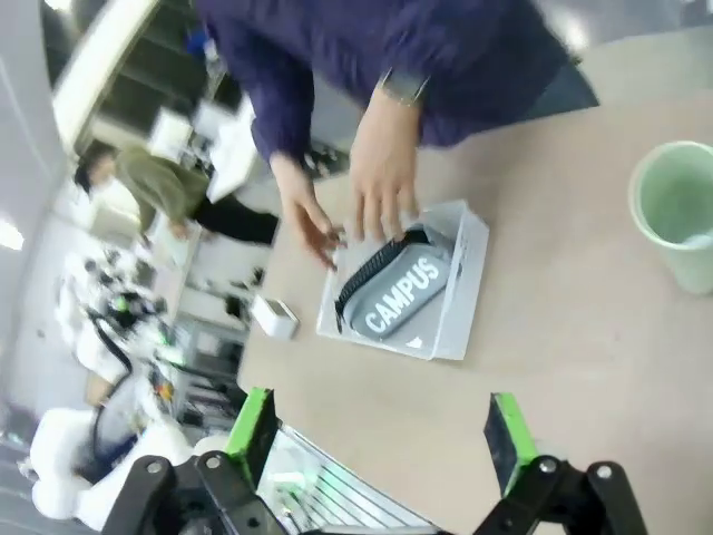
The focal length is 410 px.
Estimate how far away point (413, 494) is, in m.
0.48
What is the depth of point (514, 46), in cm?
46.3
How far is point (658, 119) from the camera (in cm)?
33.6
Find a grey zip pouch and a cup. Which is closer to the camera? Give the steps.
Grey zip pouch: pixel (407, 272), depth ~ 53.0 cm
Cup: pixel (672, 183), depth ~ 23.9 cm
Depths: 23.9 < 53.0
Closer: cup
